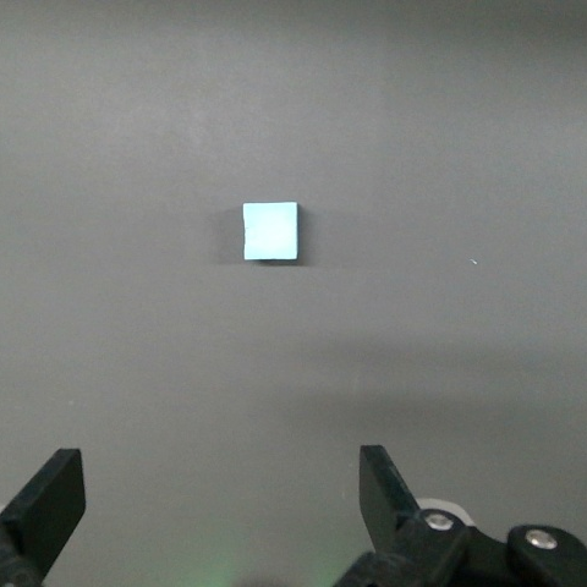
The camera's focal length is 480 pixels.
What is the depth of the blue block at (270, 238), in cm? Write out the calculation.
True span ≈ 6.2 cm
Edges: (270, 203), (270, 259)
Span in pixels = 259 − 203 = 56 px
Depth = focal length × true span ÷ span in pixels = 480 × 6.2 ÷ 56 = 53.1 cm
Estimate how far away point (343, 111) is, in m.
0.538
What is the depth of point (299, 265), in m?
0.575
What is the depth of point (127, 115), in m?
0.564
